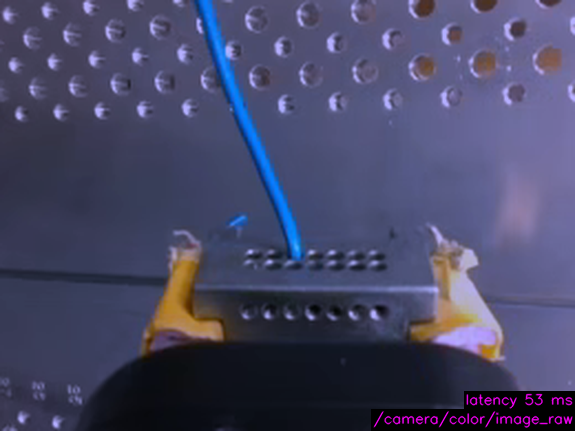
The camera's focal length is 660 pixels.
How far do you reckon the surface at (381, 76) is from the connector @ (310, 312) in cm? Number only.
13.3

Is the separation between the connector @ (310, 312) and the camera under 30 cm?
yes

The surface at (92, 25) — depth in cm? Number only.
26.7

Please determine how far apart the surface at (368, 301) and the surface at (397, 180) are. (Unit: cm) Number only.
12.5

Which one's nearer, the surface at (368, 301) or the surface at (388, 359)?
surface at (388, 359)

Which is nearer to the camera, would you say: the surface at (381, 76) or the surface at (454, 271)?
surface at (454, 271)

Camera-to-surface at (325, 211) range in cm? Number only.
24.6

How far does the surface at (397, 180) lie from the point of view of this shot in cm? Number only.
23.4

